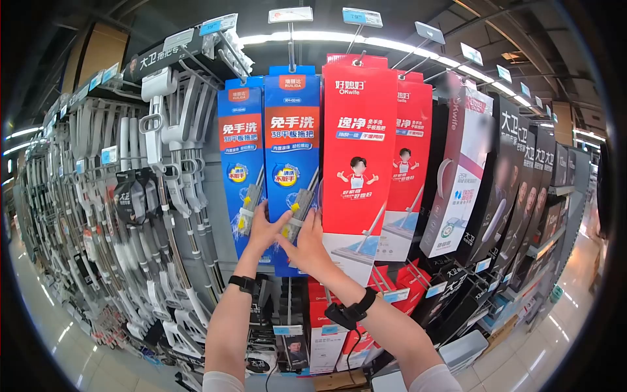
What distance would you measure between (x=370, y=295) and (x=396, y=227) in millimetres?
323

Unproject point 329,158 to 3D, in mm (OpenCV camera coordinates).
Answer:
(41, -61, 400)

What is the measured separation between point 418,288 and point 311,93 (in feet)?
2.564

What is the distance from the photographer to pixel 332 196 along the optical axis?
0.432 m

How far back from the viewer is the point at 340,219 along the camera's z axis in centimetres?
45.3

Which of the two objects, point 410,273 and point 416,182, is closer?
point 416,182

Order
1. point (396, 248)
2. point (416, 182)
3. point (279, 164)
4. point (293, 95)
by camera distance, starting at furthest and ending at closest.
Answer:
point (396, 248) > point (416, 182) > point (279, 164) > point (293, 95)

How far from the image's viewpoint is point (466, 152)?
0.371 meters

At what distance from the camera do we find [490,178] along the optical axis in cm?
41.2

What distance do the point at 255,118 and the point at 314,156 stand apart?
0.193 m

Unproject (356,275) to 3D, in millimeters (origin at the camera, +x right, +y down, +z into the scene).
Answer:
(212, 389, 825)

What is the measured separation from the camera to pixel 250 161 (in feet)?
1.767

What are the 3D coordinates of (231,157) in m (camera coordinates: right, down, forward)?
(-0.220, -0.088, 0.534)

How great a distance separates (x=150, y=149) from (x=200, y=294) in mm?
767

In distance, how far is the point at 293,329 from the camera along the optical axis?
0.476 m

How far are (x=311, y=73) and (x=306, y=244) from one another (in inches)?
16.29

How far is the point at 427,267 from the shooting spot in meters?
0.720

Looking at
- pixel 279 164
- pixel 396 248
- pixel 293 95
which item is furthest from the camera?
pixel 396 248

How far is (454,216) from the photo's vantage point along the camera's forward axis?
0.453 metres

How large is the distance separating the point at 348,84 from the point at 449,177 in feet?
1.103

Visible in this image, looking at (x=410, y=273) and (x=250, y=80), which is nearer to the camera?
(x=250, y=80)

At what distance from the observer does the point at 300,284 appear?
2.658 ft
